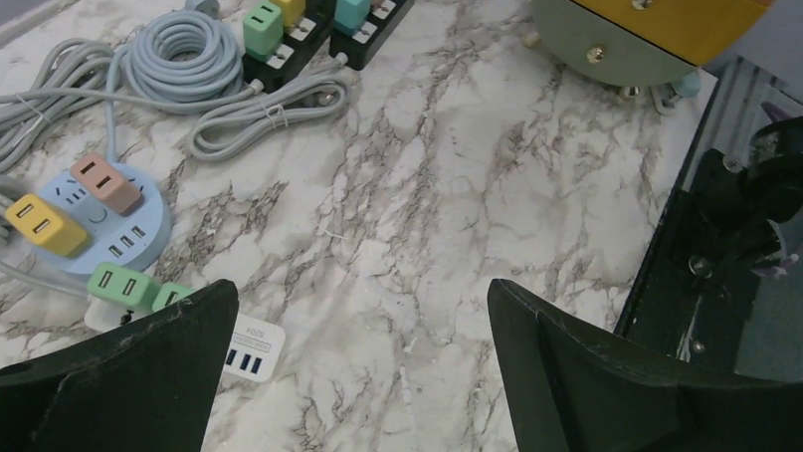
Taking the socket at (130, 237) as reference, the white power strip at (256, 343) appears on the right side in the photo.
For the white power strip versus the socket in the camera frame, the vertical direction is down.
